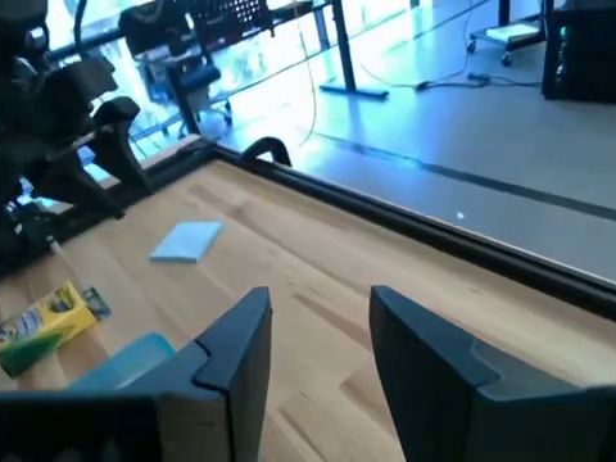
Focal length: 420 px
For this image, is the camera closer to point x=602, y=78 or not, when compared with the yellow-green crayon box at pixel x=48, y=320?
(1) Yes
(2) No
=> (2)
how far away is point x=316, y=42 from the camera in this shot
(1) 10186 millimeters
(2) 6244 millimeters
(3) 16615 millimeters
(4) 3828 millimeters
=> (4)
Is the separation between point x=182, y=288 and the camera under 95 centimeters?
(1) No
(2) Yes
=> (2)
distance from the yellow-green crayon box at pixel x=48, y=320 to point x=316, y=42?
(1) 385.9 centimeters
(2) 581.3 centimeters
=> (1)
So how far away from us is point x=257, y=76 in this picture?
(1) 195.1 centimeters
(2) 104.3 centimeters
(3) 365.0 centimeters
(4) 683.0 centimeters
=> (3)
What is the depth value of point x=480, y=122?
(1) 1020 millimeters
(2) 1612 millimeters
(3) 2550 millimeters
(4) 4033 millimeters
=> (3)
